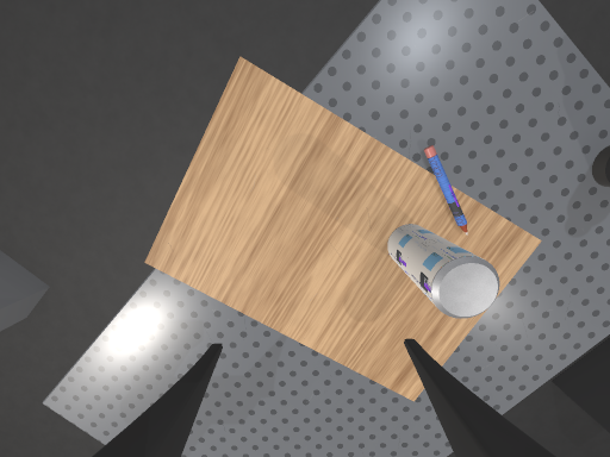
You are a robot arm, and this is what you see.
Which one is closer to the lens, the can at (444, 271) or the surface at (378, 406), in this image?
In the comparison between the can at (444, 271) and the surface at (378, 406), the closer to the camera is the can at (444, 271).
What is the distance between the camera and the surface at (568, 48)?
The surface at (568, 48) lies at roughly 293 millimetres from the camera.
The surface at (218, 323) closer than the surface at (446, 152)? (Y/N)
N
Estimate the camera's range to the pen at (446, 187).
Relative to the camera, the pen at (446, 187) sits at a depth of 316 millimetres.
